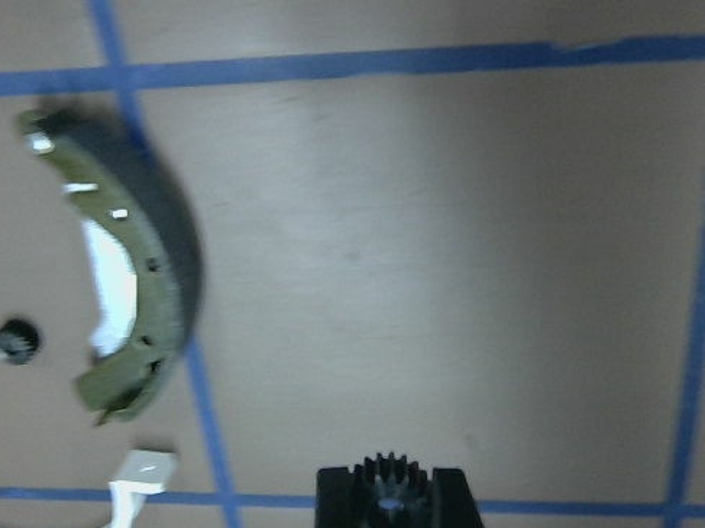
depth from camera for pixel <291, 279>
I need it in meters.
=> about 0.322m
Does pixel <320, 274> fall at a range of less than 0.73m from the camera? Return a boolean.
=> true
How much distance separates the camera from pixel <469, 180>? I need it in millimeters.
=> about 290mm
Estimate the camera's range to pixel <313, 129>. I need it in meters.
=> about 0.285m
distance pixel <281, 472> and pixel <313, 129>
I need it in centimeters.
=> about 20.4cm
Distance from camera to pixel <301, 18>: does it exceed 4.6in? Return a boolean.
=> true
